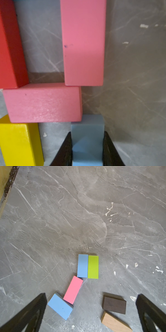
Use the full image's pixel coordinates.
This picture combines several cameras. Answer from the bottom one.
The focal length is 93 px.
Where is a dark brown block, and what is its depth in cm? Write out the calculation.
Location: (114, 304)
Edge pixels: (102, 301), (125, 307)
Size in the image = √((125 − 102)² + (307 − 301)²) = 24 px
Actual size ≈ 6.2 cm
Depth = focal length × actual size ÷ size in the image = 93 × 6.2 ÷ 24 = 24.0 cm
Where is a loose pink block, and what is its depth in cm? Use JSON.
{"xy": [73, 289], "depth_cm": 24.5}
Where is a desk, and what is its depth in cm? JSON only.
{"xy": [99, 209], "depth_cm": 33.1}
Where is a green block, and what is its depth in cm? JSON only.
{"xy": [93, 266], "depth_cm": 26.3}
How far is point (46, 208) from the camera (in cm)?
32.1
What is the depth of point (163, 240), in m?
0.312
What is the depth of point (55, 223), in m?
0.308
